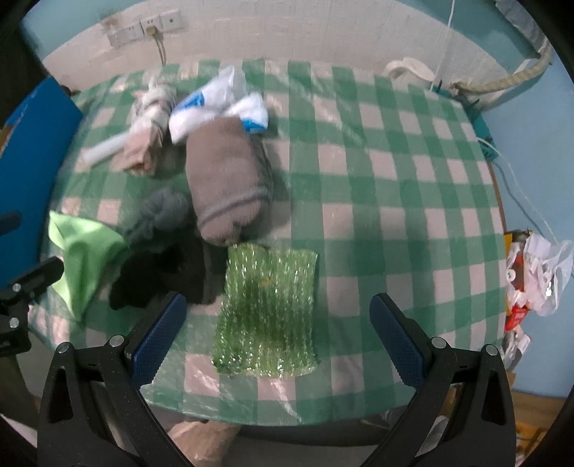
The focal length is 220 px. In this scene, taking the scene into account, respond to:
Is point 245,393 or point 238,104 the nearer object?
point 245,393

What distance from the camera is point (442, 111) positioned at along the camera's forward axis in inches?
9.02

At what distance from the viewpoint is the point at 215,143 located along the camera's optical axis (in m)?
0.152

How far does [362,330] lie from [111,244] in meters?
0.246

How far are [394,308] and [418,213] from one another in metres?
0.168

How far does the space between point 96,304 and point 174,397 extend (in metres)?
0.120

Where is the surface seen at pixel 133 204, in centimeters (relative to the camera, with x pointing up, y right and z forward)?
(2.9, -14.9, 19.4)

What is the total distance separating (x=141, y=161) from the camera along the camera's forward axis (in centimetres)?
16.2

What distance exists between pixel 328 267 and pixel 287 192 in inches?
3.16

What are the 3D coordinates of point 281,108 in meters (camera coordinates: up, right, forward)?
(0.142, 0.004, 0.226)

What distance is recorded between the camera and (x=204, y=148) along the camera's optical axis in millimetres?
154

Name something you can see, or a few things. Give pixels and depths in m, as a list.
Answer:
- sparkly green scrubber cloth [267,313]: 0.167 m
- rolled brown-grey sock [226,176]: 0.147 m
- green-and-white checked cover [395,180]: 0.216 m
- black cloth [161,277]: 0.154 m

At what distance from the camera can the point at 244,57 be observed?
63.8 centimetres

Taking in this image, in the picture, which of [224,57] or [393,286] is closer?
[393,286]

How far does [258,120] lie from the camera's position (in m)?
0.197

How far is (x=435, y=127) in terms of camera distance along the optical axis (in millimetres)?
228

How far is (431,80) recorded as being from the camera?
43.0cm

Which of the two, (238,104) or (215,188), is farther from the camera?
(238,104)
